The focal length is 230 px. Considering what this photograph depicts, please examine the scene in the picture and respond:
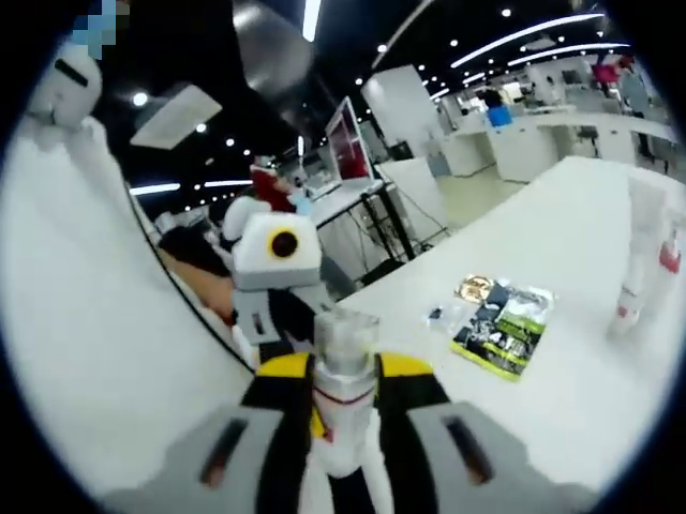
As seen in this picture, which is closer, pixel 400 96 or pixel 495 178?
pixel 495 178

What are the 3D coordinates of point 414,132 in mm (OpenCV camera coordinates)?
(1277, -2249, 3549)

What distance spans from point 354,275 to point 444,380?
1.746 metres

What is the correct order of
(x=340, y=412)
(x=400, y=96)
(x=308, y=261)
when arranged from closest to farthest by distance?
(x=340, y=412) < (x=308, y=261) < (x=400, y=96)

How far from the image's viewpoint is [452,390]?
0.216m

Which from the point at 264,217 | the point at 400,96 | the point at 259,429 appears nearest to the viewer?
the point at 259,429

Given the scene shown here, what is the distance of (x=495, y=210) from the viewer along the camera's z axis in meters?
0.529

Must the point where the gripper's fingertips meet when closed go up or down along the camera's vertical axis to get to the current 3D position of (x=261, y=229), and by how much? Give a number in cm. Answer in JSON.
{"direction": "up", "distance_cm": 7.3}

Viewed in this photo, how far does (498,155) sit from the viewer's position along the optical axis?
2.063 m

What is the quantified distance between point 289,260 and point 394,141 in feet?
14.144

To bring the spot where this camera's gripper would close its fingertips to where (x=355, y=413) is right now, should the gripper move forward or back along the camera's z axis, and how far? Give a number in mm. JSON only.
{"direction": "back", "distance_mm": 41}

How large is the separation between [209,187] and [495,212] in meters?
5.265

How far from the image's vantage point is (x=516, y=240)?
0.383 meters

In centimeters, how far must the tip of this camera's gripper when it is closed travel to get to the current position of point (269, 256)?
9.0

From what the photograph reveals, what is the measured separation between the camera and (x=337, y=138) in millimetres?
678

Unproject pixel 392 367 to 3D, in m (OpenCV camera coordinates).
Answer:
(0.022, 0.051, 0.091)

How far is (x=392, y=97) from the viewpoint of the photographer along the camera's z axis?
10.900 ft

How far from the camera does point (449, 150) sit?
296.8cm

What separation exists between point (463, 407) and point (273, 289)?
159 millimetres

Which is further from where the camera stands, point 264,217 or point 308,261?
point 308,261

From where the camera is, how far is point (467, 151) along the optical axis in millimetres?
2827

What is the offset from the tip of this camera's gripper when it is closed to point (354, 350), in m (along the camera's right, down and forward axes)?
(-0.007, -0.012, -0.034)

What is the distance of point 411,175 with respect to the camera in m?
1.844

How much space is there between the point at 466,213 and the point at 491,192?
0.584m

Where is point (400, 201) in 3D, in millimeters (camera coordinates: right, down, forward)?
(494, -469, 1917)

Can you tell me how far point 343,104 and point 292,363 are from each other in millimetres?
602
